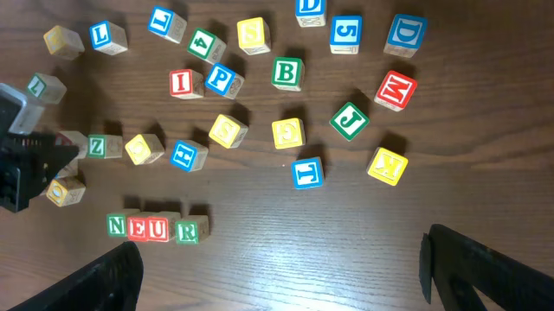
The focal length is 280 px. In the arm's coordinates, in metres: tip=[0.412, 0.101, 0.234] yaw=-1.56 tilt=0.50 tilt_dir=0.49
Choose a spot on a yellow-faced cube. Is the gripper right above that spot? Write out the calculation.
Yellow-faced cube: pixel (289, 137)
Where the gripper would land: (325, 185)
Gap right in the picture ~ -0.037 m
Gap up in the picture ~ 0.053 m
Picture right, in the arm's axes = (cos(yaw), sin(yaw)) = (cos(-1.56), sin(-1.56)) = (0.011, -1.000)
Picture up, in the arm's axes = (-sin(yaw), cos(yaw)) = (1.000, 0.011)
Move = gap right * picture right + gap up * picture up = -0.037 * (0.011, -1.000) + 0.053 * (1.000, 0.011) = (0.053, 0.038) m
New position = tip + move = (0.412, 0.101) + (0.053, 0.038) = (0.465, 0.139) m
Length of the move = sqrt(0.053**2 + 0.038**2) = 0.065 m
Lined up (within 0.02 m)? 0.065 >= 0.02, so no
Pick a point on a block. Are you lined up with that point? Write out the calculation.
Block: pixel (399, 85)
Where the gripper would land: (325, 185)
Gap right in the picture ~ 0.073 m
Gap up in the picture ~ 0.103 m
Picture right, in the arm's axes = (cos(yaw), sin(yaw)) = (cos(-1.56), sin(-1.56)) = (0.011, -1.000)
Picture up, in the arm's axes = (-sin(yaw), cos(yaw)) = (1.000, 0.011)
Move = gap right * picture right + gap up * picture up = 0.073 * (0.011, -1.000) + 0.103 * (1.000, 0.011) = (0.104, -0.072) m
New position = tip + move = (0.412, 0.101) + (0.104, -0.072) = (0.516, 0.029) m
Length of the move = sqrt(0.104**2 + (-0.072)**2) = 0.126 m
Lined up (within 0.02 m)? 0.126 >= 0.02, so no
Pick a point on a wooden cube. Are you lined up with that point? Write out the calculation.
Wooden cube: pixel (64, 43)
Where the gripper would land: (325, 185)
Gap right in the picture ~ -0.347 m
Gap up in the picture ~ 0.186 m
Picture right, in the arm's axes = (cos(yaw), sin(yaw)) = (cos(-1.56), sin(-1.56)) = (0.011, -1.000)
Picture up, in the arm's axes = (-sin(yaw), cos(yaw)) = (1.000, 0.011)
Move = gap right * picture right + gap up * picture up = -0.347 * (0.011, -1.000) + 0.186 * (1.000, 0.011) = (0.182, 0.349) m
New position = tip + move = (0.412, 0.101) + (0.182, 0.349) = (0.594, 0.450) m
Length of the move = sqrt(0.182**2 + 0.349**2) = 0.394 m
Lined up (within 0.02 m)? 0.394 >= 0.02, so no
